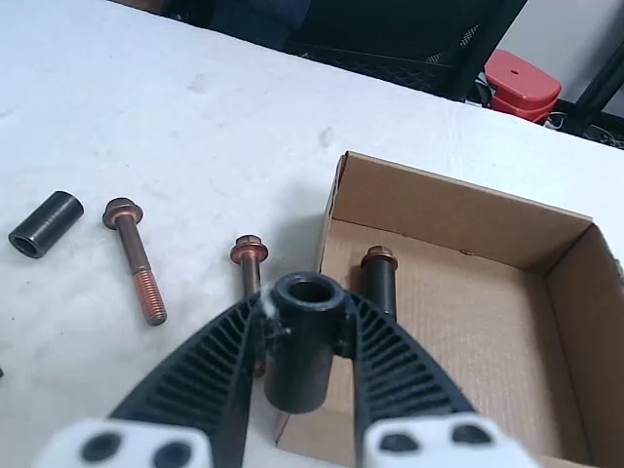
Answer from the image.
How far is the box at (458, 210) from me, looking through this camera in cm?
approximately 32cm
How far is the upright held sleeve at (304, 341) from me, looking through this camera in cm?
approximately 12cm
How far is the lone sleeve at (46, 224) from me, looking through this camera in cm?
approximately 25cm
